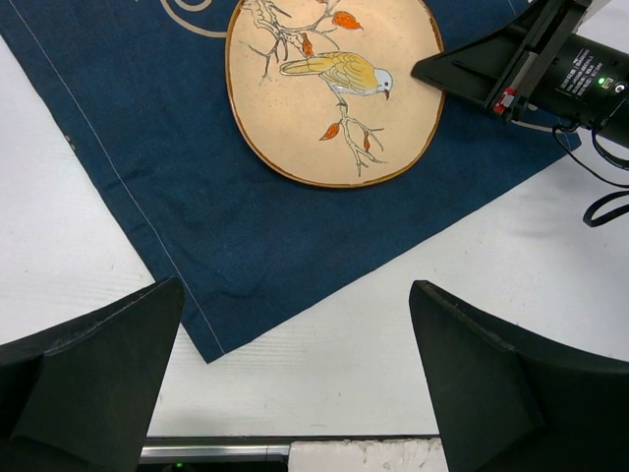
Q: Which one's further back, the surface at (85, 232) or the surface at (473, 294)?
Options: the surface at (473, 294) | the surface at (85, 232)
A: the surface at (473, 294)
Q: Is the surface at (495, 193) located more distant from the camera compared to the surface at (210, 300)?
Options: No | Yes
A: Yes
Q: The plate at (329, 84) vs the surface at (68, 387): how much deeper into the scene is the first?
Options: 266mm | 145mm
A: 266mm
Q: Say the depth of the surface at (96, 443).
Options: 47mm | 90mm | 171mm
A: 90mm
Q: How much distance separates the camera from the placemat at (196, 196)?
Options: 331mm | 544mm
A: 331mm
